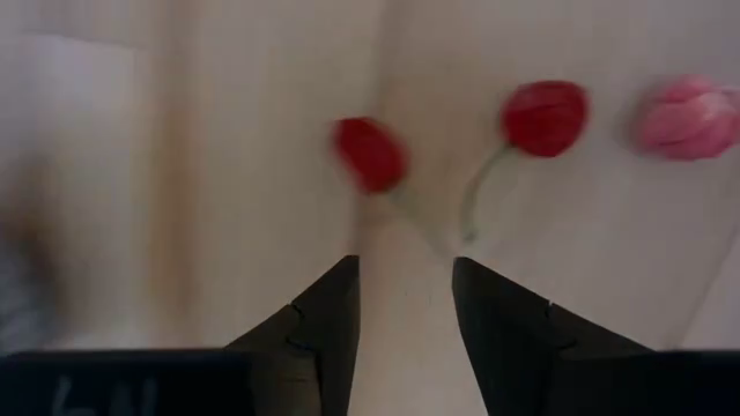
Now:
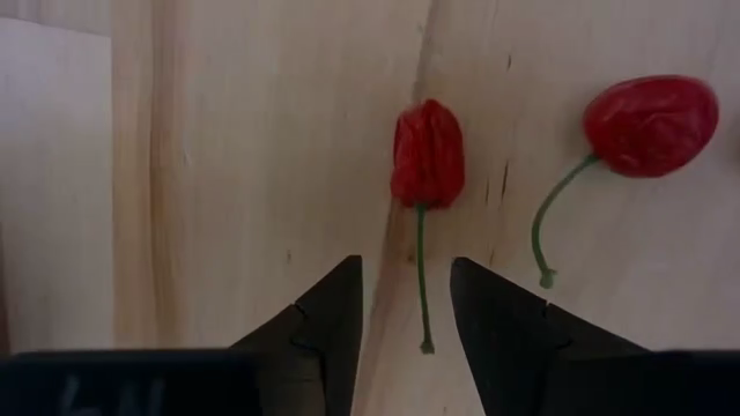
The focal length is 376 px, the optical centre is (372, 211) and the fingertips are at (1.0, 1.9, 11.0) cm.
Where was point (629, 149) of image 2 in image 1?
[532, 136]
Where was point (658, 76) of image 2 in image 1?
[546, 81]
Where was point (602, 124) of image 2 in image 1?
[512, 118]
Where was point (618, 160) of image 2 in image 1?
[525, 145]
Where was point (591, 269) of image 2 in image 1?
[513, 232]
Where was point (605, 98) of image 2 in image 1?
[513, 98]
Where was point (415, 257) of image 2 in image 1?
[380, 230]
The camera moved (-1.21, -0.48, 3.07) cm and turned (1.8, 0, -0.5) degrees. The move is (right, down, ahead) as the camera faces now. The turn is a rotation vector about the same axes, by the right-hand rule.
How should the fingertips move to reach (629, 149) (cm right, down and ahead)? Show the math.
Match in image 1: (532, 136)
Lens distortion: small
Corrected for the turn = (532, 136) rotated by (-1.8, 0, 0.5) degrees = (532, 150)
Parallax in x = 532 - 629 = -97 px
Pixels from centre = 532 - 372 = 160 px
Depth = (focal length * move right - pixels from centre * move ahead) / parallax = (376 * (-1.21) - 160 * 3.07) / (-97) = (-454.96 - 491.2) / (-97) = -946.16 / (-97) = 9.8 cm
Right of the camera = (x - centre x) * depth / focal length = (629 - 372) * 9.8 / 376 = 6.7 cm
Down from the camera = (y - centre y) * depth / focal length = (149 - 211) * 9.8 / 376 = -1.6 cm
From the fingertips = (right, down, depth) - fingertips = (6.7, -1.6, 9.8) - (1.0, 1.9, 11.0) = (5.7, -3.5, -1.2) cm
If I closed now, would that point be between the fingertips? no
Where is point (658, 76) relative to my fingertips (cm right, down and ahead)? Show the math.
Match in image 1: (546, 81)
Lens distortion: small
Corrected for the turn = (546, 81) rotated by (-1.8, 0, 0.5) degrees = (545, 96)
Parallax in x = 545 - 658 = -113 px
Pixels from centre = 545 - 372 = 173 px
Depth = (focal length * move right - pixels from centre * move ahead) / parallax = (376 * (-1.21) - 173 * 3.07) / (-113) = (-454.96 - 531.11) / (-113) = -986.07 / (-113) = 8.7 cm
Right of the camera = (x - centre x) * depth / focal length = (658 - 372) * 8.7 / 376 = 6.6 cm
Down from the camera = (y - centre y) * depth / focal length = (76 - 211) * 8.7 / 376 = -3.1 cm
From the fingertips = (right, down, depth) - fingertips = (6.6, -3.1, 8.7) - (1.0, 1.9, 11.0) = (5.6, -5.0, -2.3) cm
If I closed now, would that point be between the fingertips? no
